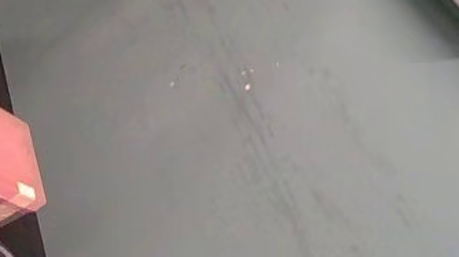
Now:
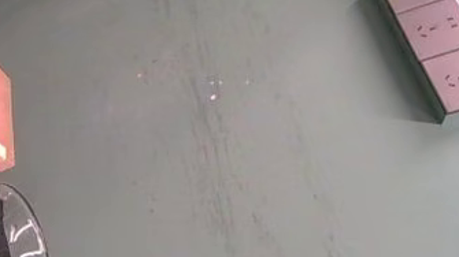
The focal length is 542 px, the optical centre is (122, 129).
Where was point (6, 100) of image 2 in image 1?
[26, 144]
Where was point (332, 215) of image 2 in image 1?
[395, 175]
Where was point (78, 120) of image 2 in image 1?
[124, 142]
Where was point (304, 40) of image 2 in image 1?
[325, 7]
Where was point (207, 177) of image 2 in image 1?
[259, 166]
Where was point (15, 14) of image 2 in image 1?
[44, 57]
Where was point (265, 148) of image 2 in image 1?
[310, 124]
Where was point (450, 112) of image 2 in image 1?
out of view
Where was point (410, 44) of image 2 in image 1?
out of view
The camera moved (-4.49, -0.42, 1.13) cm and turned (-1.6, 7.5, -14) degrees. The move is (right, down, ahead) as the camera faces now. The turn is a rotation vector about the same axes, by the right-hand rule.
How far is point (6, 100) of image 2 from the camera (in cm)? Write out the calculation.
Same point in image 1: (26, 144)
Lens distortion: small
With the camera's turn undone = (26, 144) rotated by (1.6, -7.5, 14) degrees = (-48, 96)
Disparity in x = -48 - 6 = -54 px
Pixels from centre = -48 - 122 = -170 px
Depth = (focal length · move right - pixels from centre · move ahead) / disparity = (542 · (-4.49) - (-170) · 1.13) / (-54) = (-2433.58 - (-192.1)) / (-54) = -2241.48 / (-54) = 41.5 cm
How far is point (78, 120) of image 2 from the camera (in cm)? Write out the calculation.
Same point in image 1: (124, 142)
Lens distortion: small
With the camera's turn undone = (124, 142) rotated by (1.6, -7.5, 14) degrees = (52, 118)
Disparity in x = 52 - 78 = -26 px
Pixels from centre = 52 - 122 = -70 px
Depth = (focal length · move right - pixels from centre · move ahead) / disparity = (542 · (-4.49) - (-70) · 1.13) / (-26) = (-2433.58 - (-79.1)) / (-26) = -2354.48 / (-26) = 90.6 cm
